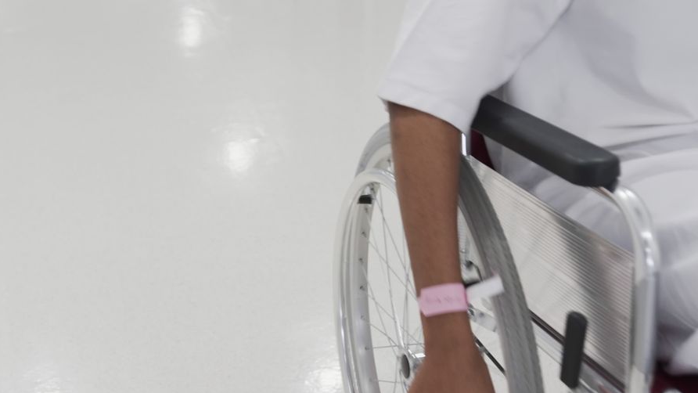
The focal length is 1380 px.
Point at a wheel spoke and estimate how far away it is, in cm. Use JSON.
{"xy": [389, 275], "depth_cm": 202.3}
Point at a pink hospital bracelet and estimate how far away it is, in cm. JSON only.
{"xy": [456, 296], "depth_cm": 140.2}
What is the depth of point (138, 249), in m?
2.60
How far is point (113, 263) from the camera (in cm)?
255.0
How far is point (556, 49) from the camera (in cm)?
151.3
